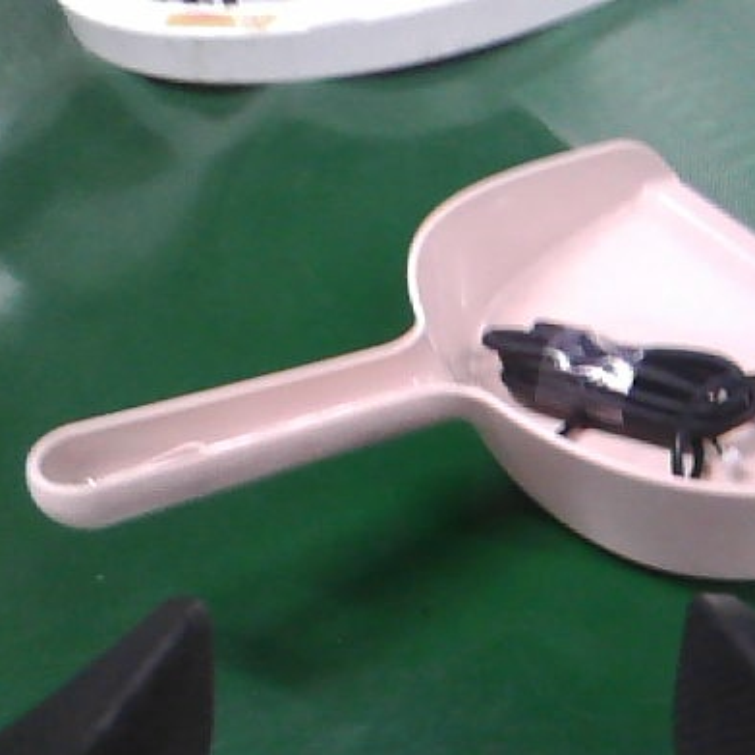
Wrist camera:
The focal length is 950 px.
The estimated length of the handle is 125 mm.
